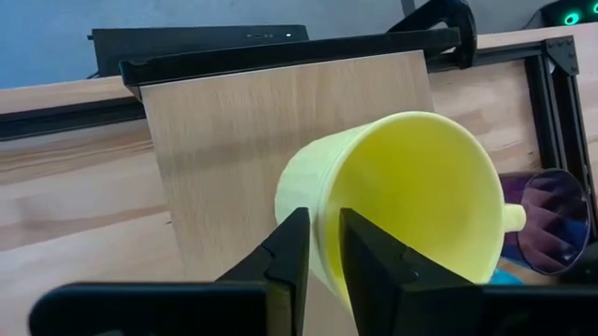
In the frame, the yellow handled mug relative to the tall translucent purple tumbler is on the left.
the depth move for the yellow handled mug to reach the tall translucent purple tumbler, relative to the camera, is farther
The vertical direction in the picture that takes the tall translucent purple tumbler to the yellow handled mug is up.
